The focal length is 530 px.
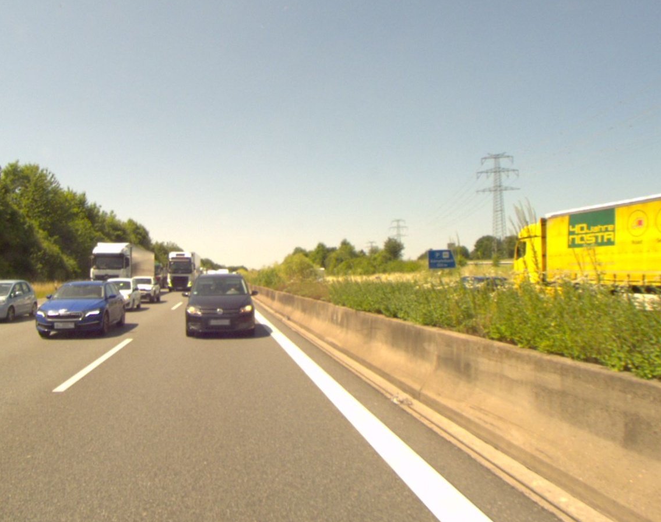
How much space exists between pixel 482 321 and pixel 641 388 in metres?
2.93

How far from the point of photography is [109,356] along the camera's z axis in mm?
10283

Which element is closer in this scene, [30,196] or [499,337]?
[499,337]

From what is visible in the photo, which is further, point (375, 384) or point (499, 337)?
point (375, 384)

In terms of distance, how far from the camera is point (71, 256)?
184 feet

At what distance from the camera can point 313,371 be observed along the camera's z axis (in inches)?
358

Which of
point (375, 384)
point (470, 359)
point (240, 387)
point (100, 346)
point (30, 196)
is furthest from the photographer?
point (30, 196)

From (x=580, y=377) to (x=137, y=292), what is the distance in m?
21.5

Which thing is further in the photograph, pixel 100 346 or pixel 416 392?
pixel 100 346

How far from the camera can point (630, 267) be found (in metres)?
20.6

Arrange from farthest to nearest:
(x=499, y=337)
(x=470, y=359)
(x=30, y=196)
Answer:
(x=30, y=196), (x=470, y=359), (x=499, y=337)

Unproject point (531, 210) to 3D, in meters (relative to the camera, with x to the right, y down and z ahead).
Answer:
(2.23, -0.59, 7.05)

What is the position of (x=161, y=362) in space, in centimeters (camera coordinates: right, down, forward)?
(-334, 198, 980)

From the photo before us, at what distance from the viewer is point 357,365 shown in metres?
9.55

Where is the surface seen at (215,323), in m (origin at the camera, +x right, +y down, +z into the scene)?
(-2.91, 1.54, 12.71)

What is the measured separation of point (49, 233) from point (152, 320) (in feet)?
127

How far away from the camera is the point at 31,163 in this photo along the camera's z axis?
61174 mm

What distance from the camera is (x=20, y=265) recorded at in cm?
4364

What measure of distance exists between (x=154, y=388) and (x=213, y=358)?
115 inches

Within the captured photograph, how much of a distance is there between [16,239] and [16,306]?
1316 inches

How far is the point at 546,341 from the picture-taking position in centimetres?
504

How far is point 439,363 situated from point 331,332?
5823 mm

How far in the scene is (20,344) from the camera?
11977 mm
